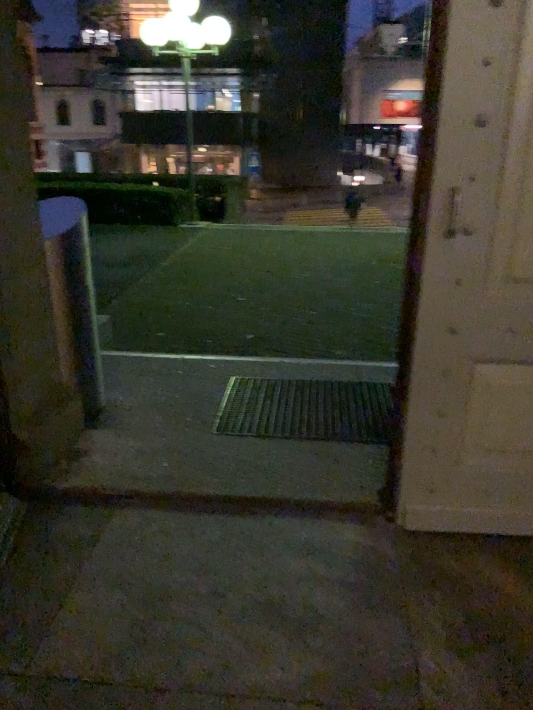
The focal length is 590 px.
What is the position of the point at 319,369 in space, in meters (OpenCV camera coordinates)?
(0.33, 0.13, 3.59)

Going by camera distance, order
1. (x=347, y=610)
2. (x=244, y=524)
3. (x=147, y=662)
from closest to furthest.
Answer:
(x=147, y=662) → (x=347, y=610) → (x=244, y=524)

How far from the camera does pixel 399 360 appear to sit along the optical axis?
205cm

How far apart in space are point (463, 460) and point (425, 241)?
76 centimetres

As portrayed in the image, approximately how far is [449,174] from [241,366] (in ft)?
7.13

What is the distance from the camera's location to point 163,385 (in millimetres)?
3344

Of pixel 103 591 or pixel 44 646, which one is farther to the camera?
pixel 103 591

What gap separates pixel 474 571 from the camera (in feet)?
6.36

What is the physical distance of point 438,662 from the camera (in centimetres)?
160

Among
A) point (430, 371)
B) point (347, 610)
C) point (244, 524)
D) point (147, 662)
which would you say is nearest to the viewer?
point (147, 662)

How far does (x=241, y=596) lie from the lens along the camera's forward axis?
182 centimetres

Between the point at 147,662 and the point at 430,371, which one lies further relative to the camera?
the point at 430,371

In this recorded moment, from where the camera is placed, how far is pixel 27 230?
2227 millimetres

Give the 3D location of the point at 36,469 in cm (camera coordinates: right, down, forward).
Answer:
(-91, 48, 235)

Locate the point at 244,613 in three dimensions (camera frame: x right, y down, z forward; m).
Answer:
(-0.06, 0.79, 1.76)

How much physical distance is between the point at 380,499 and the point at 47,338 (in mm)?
1443

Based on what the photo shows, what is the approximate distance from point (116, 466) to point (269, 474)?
0.64 meters

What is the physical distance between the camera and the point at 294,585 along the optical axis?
6.14 ft

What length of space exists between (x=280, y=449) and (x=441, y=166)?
142cm

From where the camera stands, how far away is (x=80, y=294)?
2.68 metres

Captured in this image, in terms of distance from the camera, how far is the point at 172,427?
112 inches

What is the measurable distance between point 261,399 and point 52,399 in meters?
1.12

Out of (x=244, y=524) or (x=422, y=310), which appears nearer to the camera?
(x=422, y=310)
